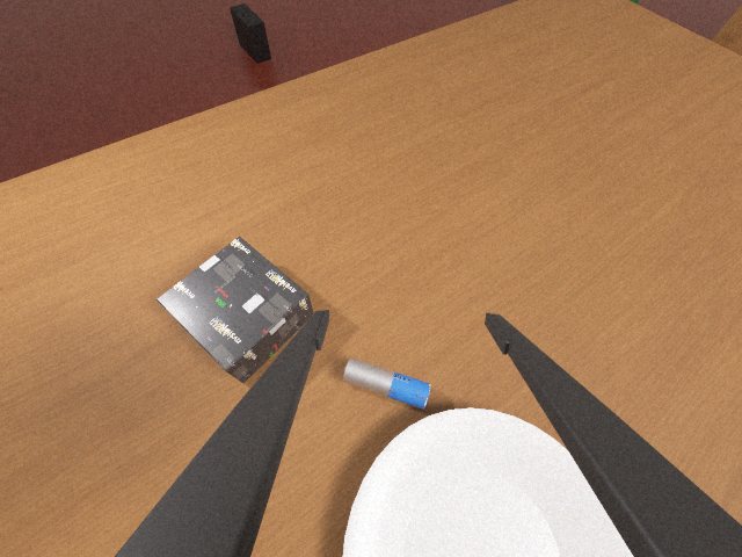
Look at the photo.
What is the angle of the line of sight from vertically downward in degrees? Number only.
29
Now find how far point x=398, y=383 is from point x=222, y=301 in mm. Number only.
156
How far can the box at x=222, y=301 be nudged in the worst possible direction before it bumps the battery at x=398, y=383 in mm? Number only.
55
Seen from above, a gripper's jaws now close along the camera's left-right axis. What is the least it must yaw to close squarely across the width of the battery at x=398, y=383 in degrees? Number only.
77
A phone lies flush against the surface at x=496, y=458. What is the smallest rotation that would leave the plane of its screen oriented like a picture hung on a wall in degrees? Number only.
68
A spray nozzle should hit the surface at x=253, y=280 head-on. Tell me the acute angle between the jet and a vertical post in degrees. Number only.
0
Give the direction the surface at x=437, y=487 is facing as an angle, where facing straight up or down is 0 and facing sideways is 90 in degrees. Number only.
1
